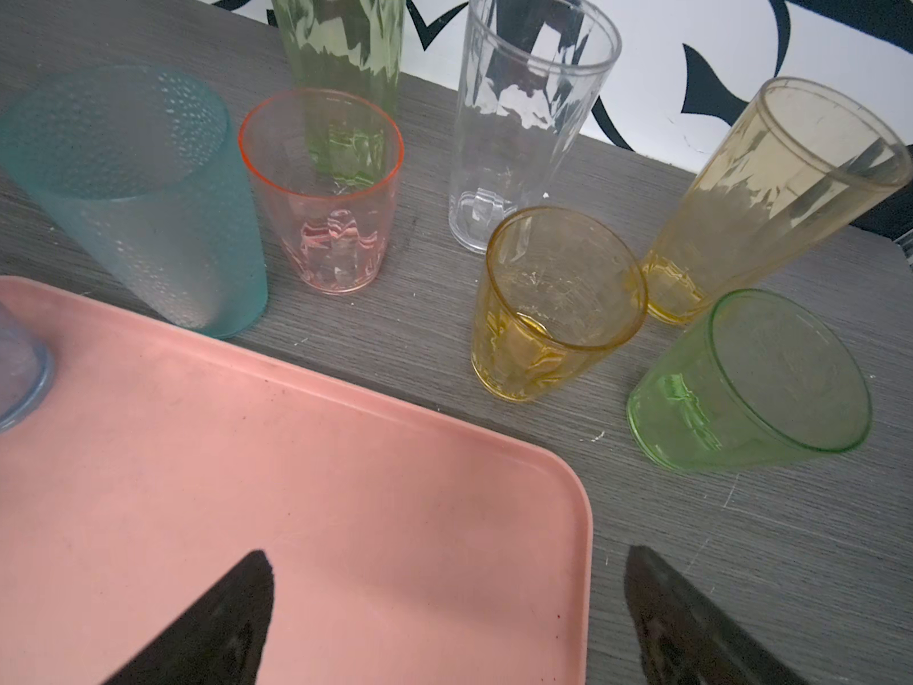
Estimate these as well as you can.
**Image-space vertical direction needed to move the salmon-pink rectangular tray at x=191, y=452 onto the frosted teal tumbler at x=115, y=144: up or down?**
Up

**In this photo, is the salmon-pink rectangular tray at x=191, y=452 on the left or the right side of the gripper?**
Left

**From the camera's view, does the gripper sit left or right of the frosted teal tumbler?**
Right

